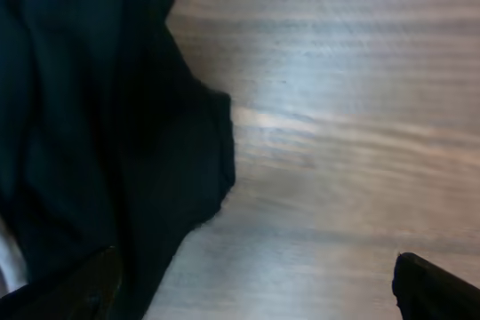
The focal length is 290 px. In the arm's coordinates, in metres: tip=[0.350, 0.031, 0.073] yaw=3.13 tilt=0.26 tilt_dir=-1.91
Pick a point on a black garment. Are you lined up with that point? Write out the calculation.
Black garment: at (104, 143)
Going straight down, the gripper lands at: (245, 188)
Error right in the image ≈ -0.073 m
Error up in the image ≈ 0.030 m
Image right, in the arm's axes = (cos(yaw), sin(yaw)) = (cos(3.13), sin(3.13)) = (-1.000, 0.012)
Image up, in the arm's axes = (-sin(yaw), cos(yaw)) = (-0.012, -1.000)
Move = error right × image right + error up × image up = -0.073 × (-1.000, 0.012) + 0.030 × (-0.012, -1.000) = (0.073, -0.031) m
Goal = tip + move = (0.350, 0.031) + (0.073, -0.031) = (0.423, 0.000) m
Distance to move = √(0.073² + (-0.031)²) = 0.079 m
Lined up (within 0.02 m)? 0.079 ≥ 0.02, so no
